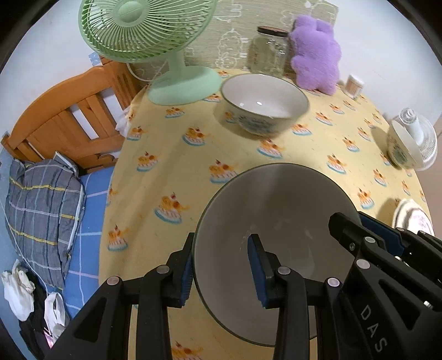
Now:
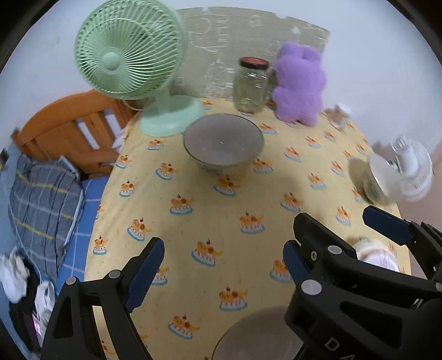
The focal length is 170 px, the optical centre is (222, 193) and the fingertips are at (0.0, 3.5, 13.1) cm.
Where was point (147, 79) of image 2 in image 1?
[171, 31]
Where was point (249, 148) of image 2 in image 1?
[295, 105]
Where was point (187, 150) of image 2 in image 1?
[232, 103]
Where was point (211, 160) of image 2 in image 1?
[262, 113]
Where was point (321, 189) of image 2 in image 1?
[356, 152]
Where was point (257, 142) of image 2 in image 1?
[300, 100]
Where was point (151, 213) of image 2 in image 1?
[185, 187]
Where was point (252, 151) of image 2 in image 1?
[299, 108]
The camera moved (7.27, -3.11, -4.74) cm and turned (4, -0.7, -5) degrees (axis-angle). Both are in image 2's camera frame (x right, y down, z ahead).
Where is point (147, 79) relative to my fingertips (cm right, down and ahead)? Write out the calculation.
Same point in image 1: (171, 31)
Lens distortion: too large to triangulate
Depth by eye ≈ 20.8 cm
Right of the camera ≈ -12.1 cm
Down from the camera ≈ -18.2 cm
From the fingertips = (right, down, depth) - fingertips = (-12.1, -18.2, 20.8) - (0.0, 3.5, 13.1) = (-12.1, -21.7, 7.7) cm
Between the fingers? no
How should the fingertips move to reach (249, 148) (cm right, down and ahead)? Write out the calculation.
Same point in image 1: (295, 105)
Lens distortion: too large to triangulate
Depth by eye ≈ 25.4 cm
Right of the camera ≈ 4.2 cm
Down from the camera ≈ -6.9 cm
From the fingertips = (right, down, depth) - fingertips = (4.2, -6.9, 25.4) - (0.0, 3.5, 13.1) = (4.2, -10.4, 12.3) cm
Between the fingers? no
